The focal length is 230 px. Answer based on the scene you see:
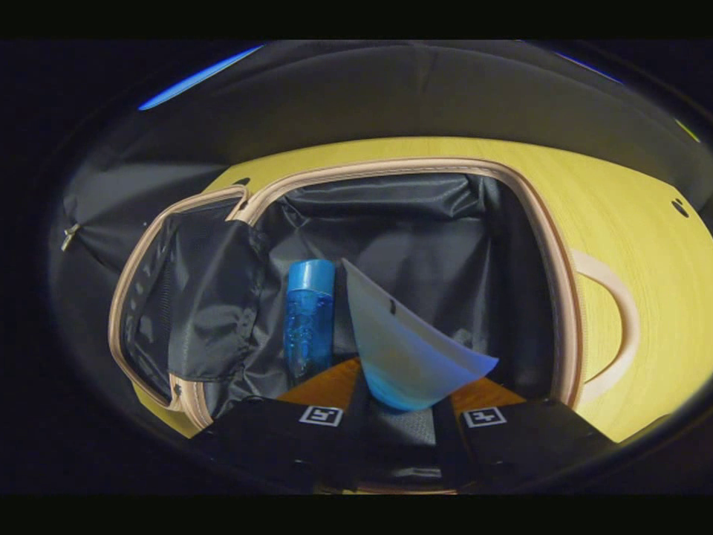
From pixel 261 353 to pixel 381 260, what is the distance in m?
0.14

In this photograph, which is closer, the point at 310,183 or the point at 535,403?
the point at 535,403

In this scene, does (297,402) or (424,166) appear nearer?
(297,402)

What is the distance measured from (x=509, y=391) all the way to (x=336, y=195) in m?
0.22

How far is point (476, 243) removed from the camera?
0.18m

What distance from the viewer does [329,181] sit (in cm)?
20.0

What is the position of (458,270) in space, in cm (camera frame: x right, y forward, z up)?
(8.2, 17.0, -0.2)

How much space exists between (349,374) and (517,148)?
414 millimetres

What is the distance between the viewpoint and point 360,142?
13.78 inches

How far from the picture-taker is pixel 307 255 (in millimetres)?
212

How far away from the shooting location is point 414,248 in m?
0.19

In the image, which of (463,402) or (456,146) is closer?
(463,402)

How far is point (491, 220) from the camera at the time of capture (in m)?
0.17

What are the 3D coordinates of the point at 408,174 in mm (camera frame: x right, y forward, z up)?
(42, 181, 96)

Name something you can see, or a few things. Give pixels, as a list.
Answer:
- tan carry handle (629,326)
- squeeze tube (403,349)

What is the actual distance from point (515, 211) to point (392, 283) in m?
0.13

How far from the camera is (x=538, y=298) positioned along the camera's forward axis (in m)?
0.11

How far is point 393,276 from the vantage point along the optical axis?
0.607 feet
